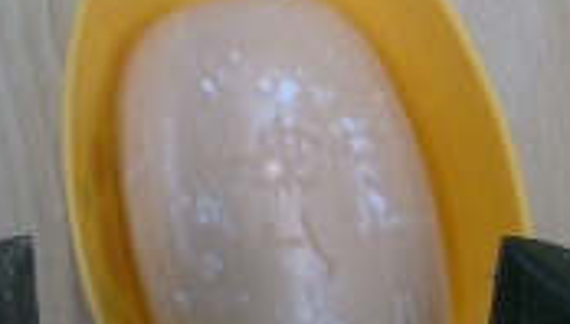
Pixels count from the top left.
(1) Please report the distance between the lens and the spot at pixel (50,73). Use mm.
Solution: 183
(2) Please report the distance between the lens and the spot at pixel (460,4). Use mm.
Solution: 195
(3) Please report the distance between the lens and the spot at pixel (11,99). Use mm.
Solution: 181
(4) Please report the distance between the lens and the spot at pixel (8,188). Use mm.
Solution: 175
